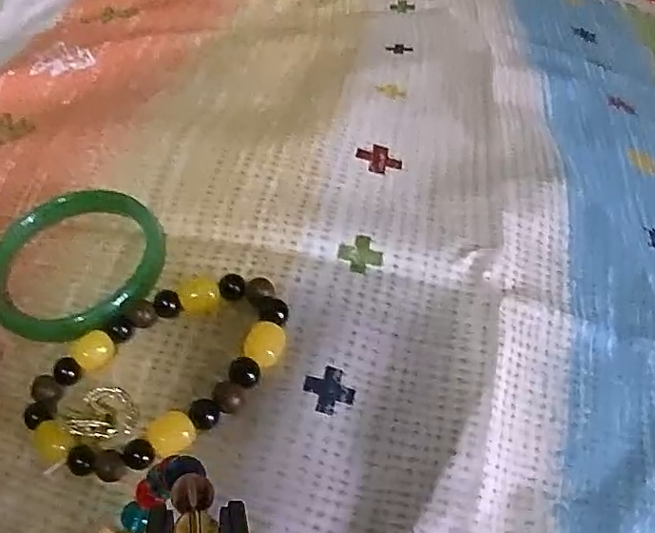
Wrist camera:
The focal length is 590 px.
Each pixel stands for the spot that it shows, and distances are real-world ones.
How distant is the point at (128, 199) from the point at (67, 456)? 0.112 m.
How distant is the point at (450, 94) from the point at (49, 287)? 0.219 m.
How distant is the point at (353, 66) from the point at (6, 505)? 0.273 m.
